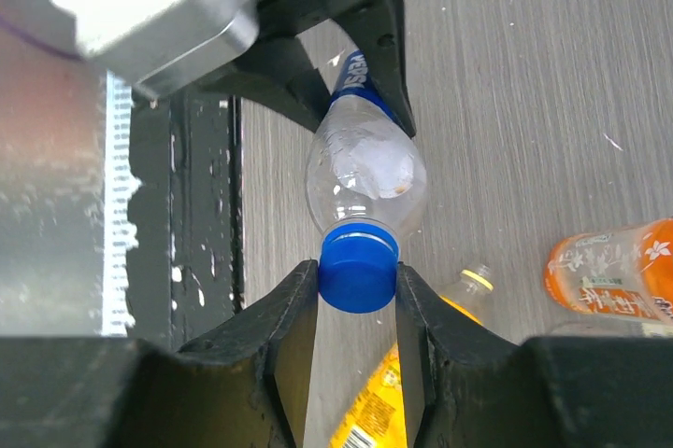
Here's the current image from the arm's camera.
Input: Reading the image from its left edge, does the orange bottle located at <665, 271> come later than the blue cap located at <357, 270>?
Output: yes
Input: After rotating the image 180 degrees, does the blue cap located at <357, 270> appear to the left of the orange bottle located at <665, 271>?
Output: no
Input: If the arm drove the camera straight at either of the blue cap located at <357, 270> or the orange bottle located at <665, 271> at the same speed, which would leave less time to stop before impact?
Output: the blue cap
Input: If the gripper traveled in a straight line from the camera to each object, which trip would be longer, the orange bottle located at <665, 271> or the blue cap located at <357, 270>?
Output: the orange bottle
